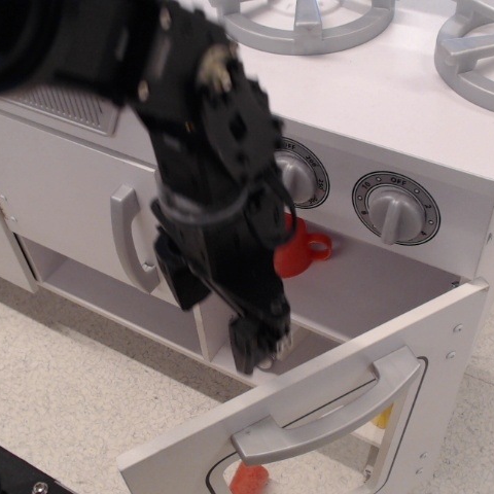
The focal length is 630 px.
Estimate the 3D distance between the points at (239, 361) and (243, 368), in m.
0.005
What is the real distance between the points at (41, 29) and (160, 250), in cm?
19.0
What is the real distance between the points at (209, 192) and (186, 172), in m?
0.012
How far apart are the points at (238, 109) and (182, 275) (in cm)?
14.2
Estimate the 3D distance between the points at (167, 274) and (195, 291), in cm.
2.3
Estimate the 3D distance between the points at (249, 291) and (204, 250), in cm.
3.0
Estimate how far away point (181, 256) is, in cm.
32.7
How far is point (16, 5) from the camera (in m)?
0.143
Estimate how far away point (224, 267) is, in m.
0.285
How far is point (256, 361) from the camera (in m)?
0.331
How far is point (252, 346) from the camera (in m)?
0.295
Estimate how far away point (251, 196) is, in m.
0.253
